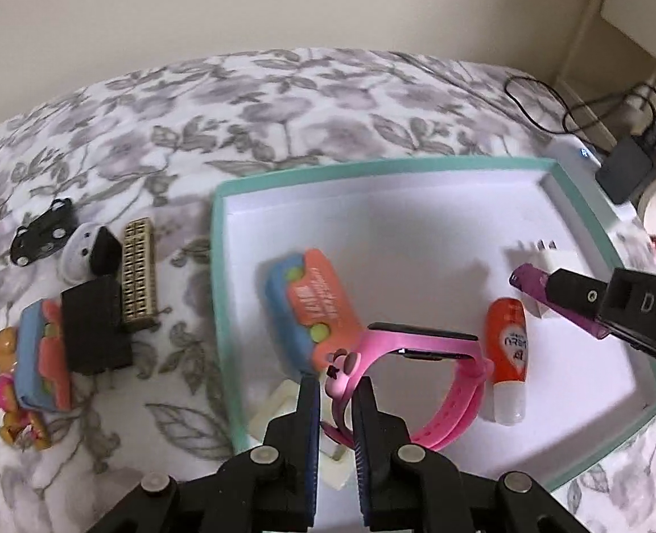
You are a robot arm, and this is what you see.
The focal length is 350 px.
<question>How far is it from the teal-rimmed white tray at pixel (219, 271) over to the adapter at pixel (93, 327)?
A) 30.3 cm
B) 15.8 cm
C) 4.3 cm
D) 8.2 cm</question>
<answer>D) 8.2 cm</answer>
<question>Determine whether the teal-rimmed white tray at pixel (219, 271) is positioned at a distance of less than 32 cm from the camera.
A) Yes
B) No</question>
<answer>A) Yes</answer>
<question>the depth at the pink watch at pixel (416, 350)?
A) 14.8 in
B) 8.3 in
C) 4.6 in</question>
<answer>C) 4.6 in</answer>
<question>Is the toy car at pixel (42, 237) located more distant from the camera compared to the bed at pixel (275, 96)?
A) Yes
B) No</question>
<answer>B) No</answer>
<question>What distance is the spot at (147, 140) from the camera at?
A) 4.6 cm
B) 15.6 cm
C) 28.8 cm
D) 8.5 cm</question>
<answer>C) 28.8 cm</answer>
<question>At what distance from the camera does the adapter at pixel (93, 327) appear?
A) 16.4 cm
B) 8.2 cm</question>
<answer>A) 16.4 cm</answer>
